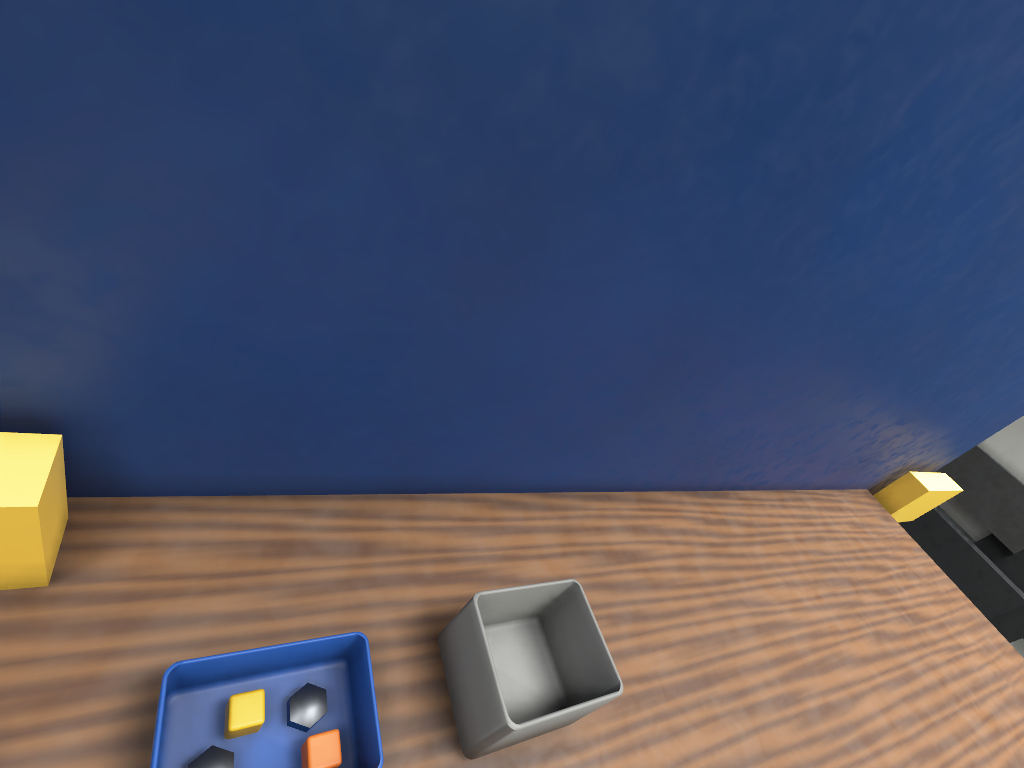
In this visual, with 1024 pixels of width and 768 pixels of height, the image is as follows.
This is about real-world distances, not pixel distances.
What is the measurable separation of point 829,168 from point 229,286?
1.663 feet

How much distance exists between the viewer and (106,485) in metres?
0.426

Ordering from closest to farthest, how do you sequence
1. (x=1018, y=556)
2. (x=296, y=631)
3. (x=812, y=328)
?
1. (x=296, y=631)
2. (x=812, y=328)
3. (x=1018, y=556)

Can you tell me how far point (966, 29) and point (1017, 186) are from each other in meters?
0.282

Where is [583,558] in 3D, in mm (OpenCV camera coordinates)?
(97, 237, 655)

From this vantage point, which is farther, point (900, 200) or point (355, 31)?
point (900, 200)

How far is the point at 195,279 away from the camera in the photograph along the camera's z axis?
322mm

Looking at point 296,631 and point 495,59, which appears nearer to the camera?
point 495,59

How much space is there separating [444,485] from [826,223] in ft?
1.671

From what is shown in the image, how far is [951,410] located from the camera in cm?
106.7

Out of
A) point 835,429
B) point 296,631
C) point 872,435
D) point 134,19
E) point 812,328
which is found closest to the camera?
point 134,19

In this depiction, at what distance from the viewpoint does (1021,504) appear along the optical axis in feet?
8.200

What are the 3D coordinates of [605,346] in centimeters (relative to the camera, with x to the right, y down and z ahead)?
(9.9, -4.0, 51.3)

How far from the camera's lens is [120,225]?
0.934 ft

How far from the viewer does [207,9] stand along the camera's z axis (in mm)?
231

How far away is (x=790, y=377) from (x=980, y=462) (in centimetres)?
293.8

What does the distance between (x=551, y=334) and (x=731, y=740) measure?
0.519 meters

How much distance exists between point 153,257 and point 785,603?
3.099ft

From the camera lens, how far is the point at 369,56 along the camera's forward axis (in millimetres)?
265

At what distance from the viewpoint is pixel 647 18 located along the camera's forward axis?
0.297m

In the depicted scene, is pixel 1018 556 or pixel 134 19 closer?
pixel 134 19

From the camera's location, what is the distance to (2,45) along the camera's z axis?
0.218m

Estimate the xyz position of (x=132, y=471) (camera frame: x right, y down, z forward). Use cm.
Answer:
(-33.3, 7.7, 42.4)
